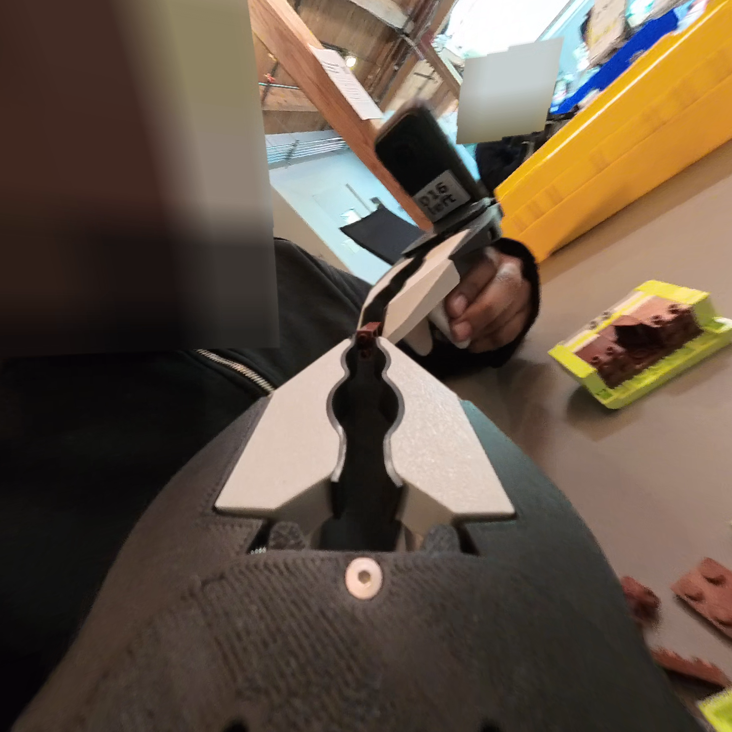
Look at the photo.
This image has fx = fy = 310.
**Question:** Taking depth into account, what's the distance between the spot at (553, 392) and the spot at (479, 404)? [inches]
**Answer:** 2.6 inches

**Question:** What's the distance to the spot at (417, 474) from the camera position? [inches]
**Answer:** 2.8 inches

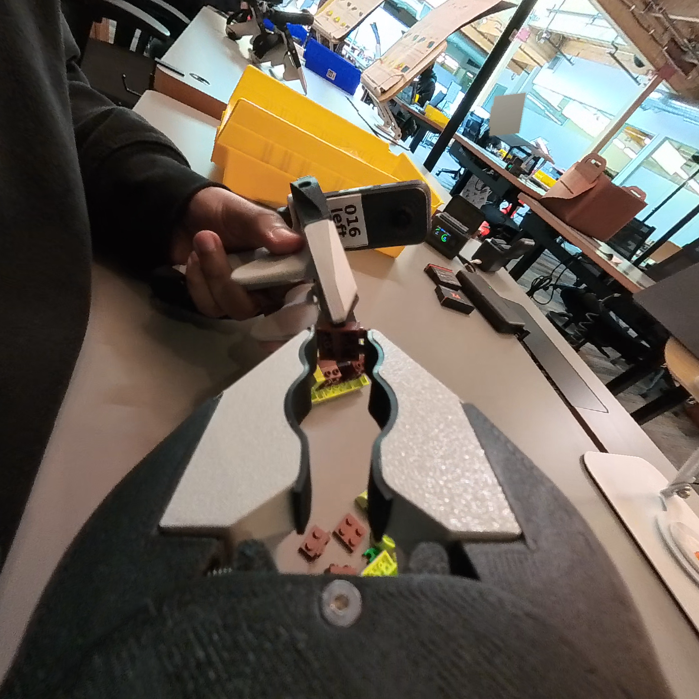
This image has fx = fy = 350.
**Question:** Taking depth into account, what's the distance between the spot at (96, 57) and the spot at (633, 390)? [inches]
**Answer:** 143.9 inches

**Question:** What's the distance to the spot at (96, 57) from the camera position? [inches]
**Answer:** 33.8 inches

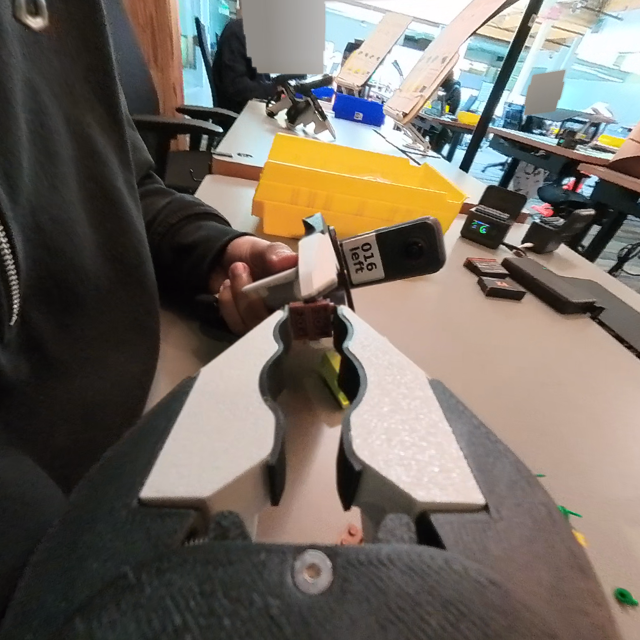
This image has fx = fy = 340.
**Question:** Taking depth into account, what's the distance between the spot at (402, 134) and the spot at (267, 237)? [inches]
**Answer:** 56.4 inches

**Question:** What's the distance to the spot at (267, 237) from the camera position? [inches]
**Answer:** 19.6 inches

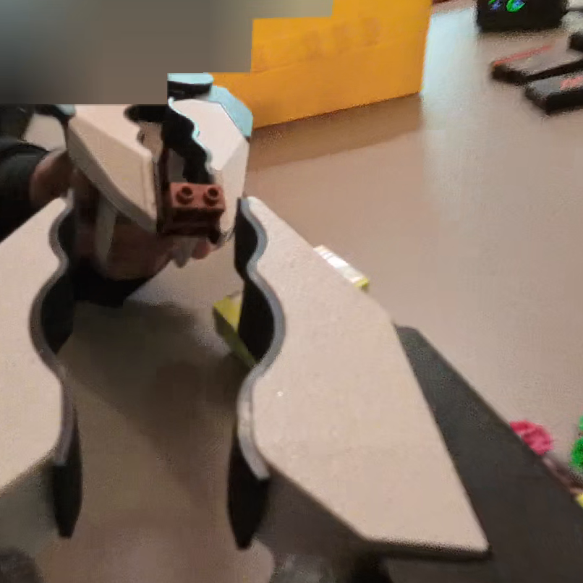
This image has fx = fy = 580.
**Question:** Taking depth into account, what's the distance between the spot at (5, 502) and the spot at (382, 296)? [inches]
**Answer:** 10.3 inches

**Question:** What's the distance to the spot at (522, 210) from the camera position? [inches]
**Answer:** 14.2 inches

